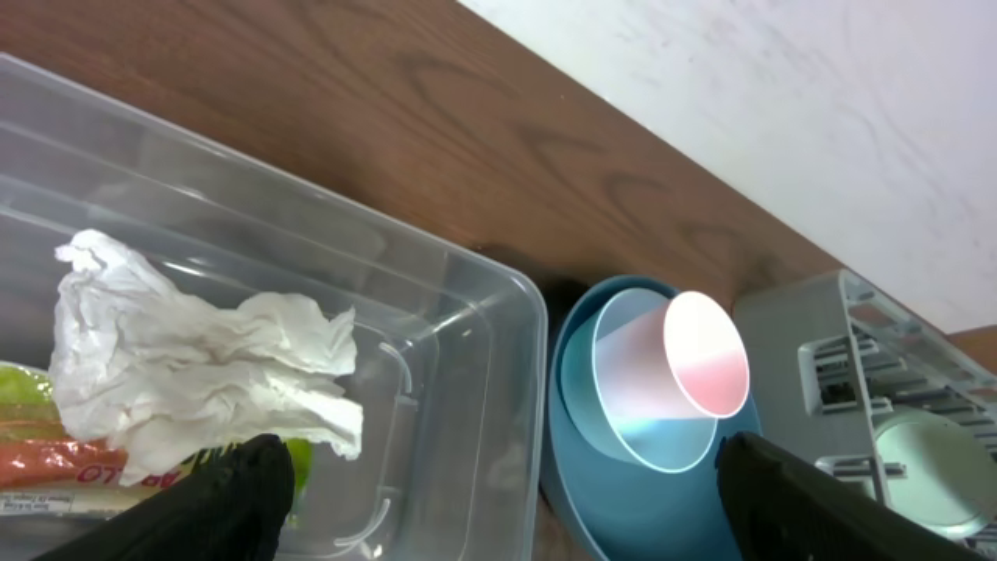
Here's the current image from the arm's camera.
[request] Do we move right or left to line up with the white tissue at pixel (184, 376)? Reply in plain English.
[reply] To center on the white tissue at pixel (184, 376), the arm must translate left.
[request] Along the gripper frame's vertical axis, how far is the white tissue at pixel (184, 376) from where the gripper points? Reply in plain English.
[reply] The up/down move of the end effector in its own frame that lines it up with the white tissue at pixel (184, 376) is 5.1 cm down.
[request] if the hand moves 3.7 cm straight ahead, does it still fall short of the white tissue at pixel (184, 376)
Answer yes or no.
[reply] yes
